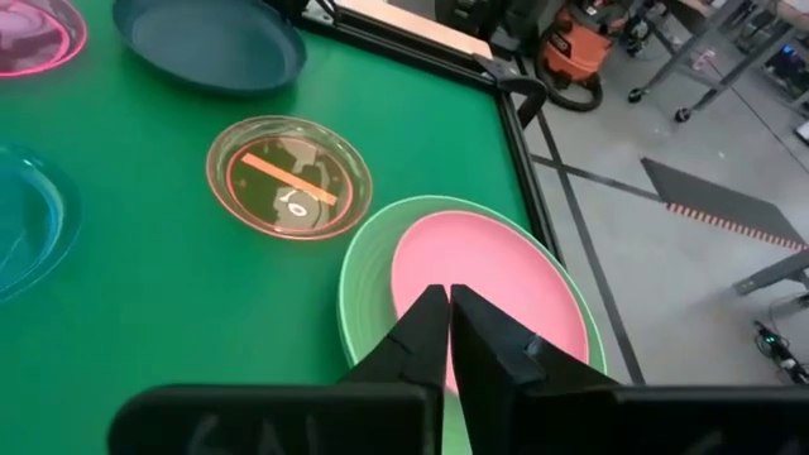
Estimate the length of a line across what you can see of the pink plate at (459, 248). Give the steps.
True size ≈ 17.8 cm
Edge pixels: (394, 254), (575, 299)
Size in the image = √((575 - 394)² + (299 - 254)²) = 187 px
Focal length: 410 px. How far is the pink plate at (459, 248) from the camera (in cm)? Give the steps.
Distance from the camera = focal length × true size / size in the image = 410 × 17.8 / 187 = 39.0 cm
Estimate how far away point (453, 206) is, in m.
0.419
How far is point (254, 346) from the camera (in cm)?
30.3
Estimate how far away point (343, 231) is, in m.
0.393
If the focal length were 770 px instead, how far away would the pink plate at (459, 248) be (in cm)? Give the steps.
Distance from the camera = focal length × true size / size in the image = 770 × 17.8 / 187 = 73.3 cm
